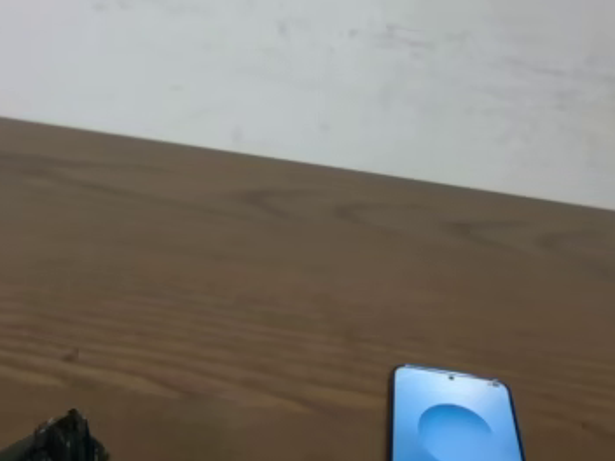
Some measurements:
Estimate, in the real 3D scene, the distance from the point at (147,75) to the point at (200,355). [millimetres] 334
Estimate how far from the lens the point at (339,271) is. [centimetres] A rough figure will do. 44
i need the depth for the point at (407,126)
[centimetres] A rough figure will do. 59
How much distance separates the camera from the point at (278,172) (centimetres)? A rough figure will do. 59
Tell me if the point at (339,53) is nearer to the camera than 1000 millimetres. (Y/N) Y
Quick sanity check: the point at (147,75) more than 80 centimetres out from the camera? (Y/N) N
